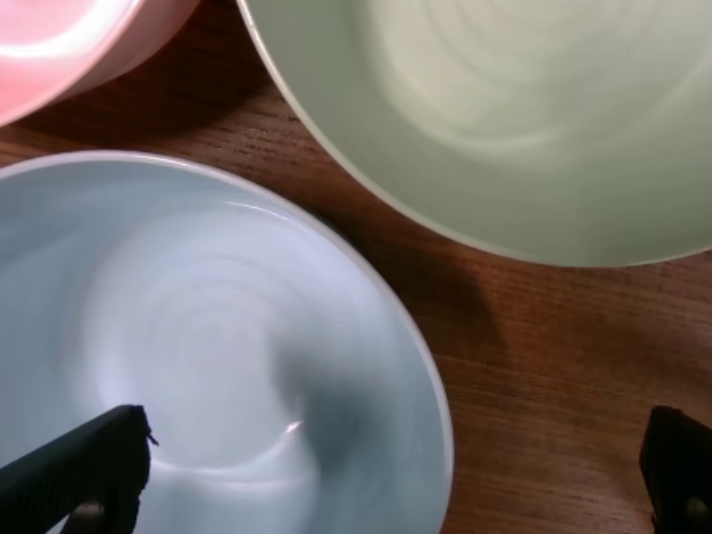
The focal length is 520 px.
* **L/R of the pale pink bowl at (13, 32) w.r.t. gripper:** Left
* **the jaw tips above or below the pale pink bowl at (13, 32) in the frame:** Below
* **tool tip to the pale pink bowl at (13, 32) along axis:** 7 centimeters
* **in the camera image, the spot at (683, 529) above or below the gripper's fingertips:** Below
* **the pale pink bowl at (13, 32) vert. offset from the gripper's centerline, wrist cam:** Up 6 centimeters
